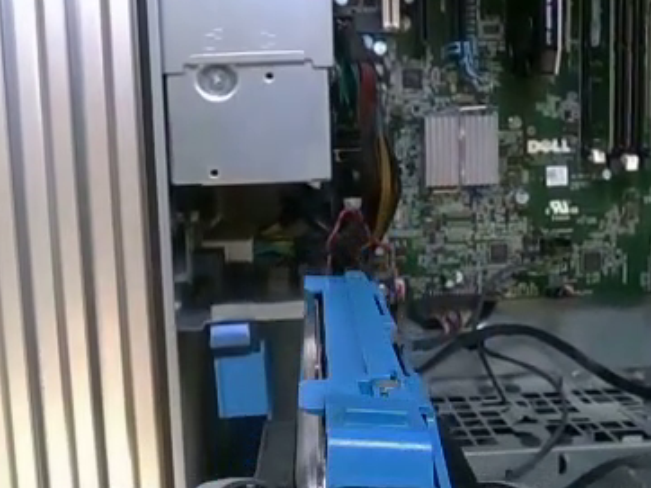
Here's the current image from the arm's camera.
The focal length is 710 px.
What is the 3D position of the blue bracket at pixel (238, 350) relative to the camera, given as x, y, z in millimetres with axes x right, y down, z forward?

(-28, 46, 292)

